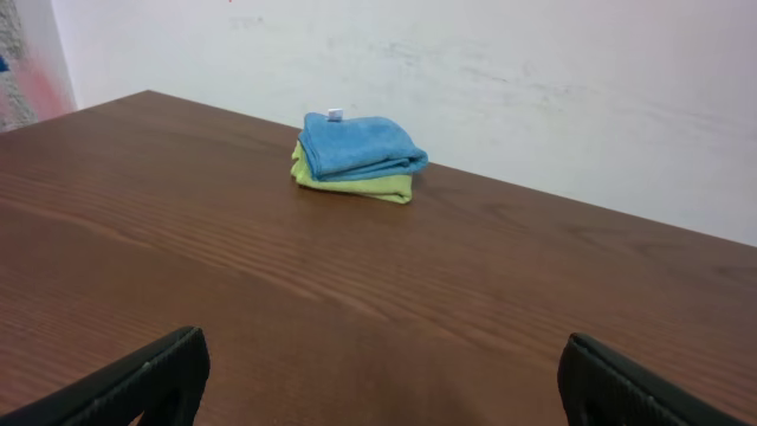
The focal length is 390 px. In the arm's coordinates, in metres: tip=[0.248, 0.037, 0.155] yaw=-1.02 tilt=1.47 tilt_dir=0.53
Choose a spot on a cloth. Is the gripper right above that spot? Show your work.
Cloth: pixel (358, 148)
Spot straight below the gripper: below the image
Offset right in the image ≈ -0.011 m
Offset up in the image ≈ 0.393 m
Image right, in the arm's axes = (cos(yaw), sin(yaw)) = (cos(-1.02), sin(-1.02)) = (0.523, -0.852)
Image up, in the arm's axes = (-sin(yaw), cos(yaw)) = (0.852, 0.523)
Move = offset right · image right + offset up · image up = -0.011 · (0.523, -0.852) + 0.393 · (0.852, 0.523) = (0.329, 0.215) m
New position = tip + move = (0.248, 0.037) + (0.329, 0.215) = (0.577, 0.252) m
Length of the move = √(0.329² + 0.215²) = 0.393 m
Lined up (within 0.02 m)? 0.393 ≥ 0.02, so no
